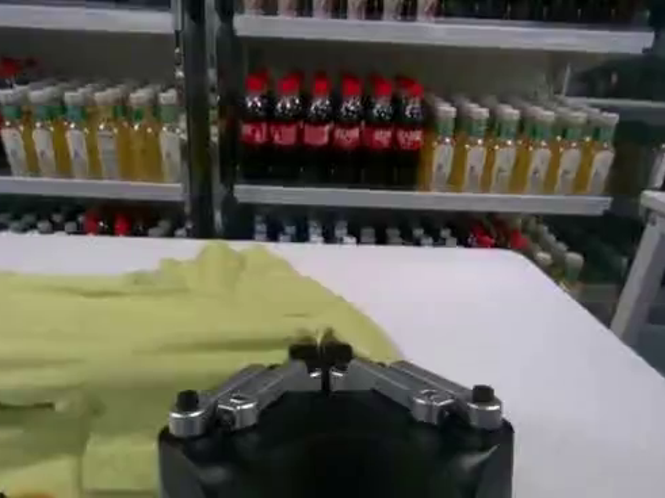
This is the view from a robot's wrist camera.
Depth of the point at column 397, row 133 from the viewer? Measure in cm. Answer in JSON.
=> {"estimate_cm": 102.1}
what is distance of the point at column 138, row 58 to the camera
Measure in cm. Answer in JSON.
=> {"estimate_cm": 120.0}
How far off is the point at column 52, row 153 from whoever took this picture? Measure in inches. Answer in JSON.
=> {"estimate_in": 38.5}
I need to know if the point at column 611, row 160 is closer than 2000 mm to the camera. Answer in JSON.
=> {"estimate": true}
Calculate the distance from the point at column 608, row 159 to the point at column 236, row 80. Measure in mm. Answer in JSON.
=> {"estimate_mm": 889}
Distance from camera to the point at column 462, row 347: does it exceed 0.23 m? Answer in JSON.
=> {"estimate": true}
